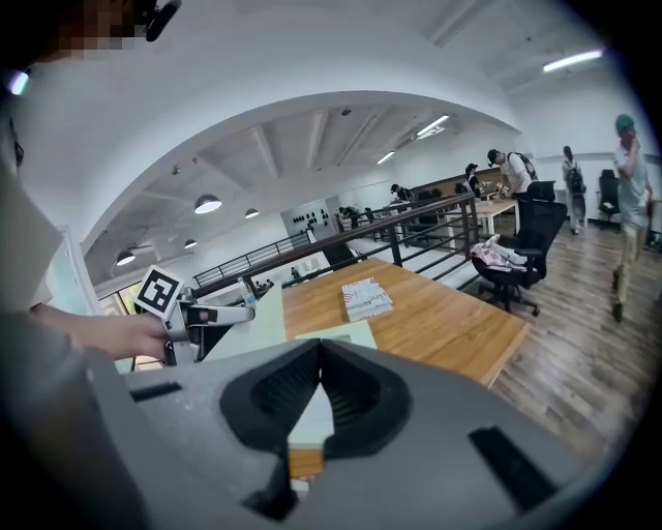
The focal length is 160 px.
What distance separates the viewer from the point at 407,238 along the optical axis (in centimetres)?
134.6

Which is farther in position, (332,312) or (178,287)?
(332,312)

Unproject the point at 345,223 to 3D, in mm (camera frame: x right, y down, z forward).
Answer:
(989, -1707, 6368)

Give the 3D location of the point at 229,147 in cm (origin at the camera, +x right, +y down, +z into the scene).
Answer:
(-230.1, -287.9, 299.0)

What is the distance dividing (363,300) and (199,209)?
10.198ft

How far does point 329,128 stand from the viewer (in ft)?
11.507

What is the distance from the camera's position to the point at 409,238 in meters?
1.350

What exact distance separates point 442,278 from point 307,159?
5937 mm

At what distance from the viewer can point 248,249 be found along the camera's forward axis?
662.6 centimetres

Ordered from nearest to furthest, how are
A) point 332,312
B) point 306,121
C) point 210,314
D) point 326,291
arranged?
point 210,314 < point 332,312 < point 326,291 < point 306,121

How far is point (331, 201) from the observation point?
21.870ft

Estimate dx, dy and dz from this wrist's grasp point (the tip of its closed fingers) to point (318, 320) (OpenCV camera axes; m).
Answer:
(-0.011, 0.187, 0.534)

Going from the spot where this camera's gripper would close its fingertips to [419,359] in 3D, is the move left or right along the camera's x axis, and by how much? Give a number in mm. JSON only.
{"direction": "right", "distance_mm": 253}

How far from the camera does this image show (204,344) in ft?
0.706

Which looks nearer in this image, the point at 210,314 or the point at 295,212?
the point at 210,314

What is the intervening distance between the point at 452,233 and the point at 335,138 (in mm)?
4303

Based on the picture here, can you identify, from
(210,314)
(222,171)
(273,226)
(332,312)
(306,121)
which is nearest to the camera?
(210,314)

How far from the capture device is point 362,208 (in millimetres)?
6718

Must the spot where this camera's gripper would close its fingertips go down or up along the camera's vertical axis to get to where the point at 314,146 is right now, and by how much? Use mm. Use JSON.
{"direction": "up", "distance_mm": 3707}

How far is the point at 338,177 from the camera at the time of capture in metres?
6.308

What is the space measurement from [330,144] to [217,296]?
281.94 inches

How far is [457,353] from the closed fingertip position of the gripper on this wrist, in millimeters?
424

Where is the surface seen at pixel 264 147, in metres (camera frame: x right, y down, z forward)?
(-1.583, -3.183, 3.548)

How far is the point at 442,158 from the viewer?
3971 millimetres

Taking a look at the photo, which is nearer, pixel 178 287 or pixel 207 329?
pixel 178 287

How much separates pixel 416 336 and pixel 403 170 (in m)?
7.779

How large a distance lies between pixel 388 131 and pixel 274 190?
15.610ft
